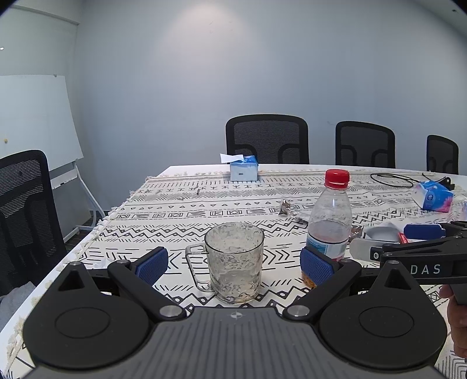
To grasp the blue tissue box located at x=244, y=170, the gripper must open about 9.9 centimeters.
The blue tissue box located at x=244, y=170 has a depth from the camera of 77.3 centimeters.
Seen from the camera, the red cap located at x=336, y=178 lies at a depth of 24.6 centimeters.
